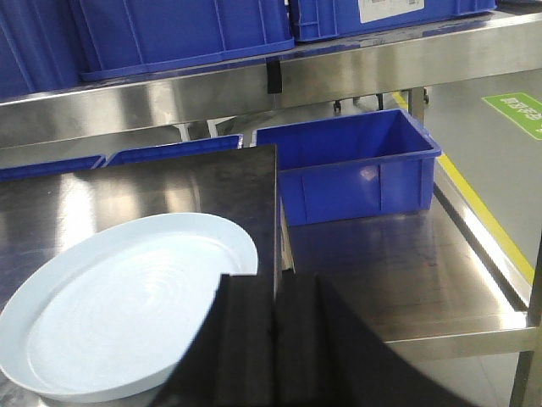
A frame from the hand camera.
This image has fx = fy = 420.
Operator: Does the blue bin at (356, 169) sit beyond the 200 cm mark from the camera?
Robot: no
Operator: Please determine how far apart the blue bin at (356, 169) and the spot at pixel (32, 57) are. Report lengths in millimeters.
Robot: 719 mm
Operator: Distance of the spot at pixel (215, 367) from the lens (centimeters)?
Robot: 8.1 cm
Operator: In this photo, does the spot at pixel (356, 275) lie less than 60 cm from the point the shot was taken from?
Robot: no
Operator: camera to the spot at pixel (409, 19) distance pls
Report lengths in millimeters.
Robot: 671 mm
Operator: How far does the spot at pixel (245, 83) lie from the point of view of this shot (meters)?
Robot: 0.520 m
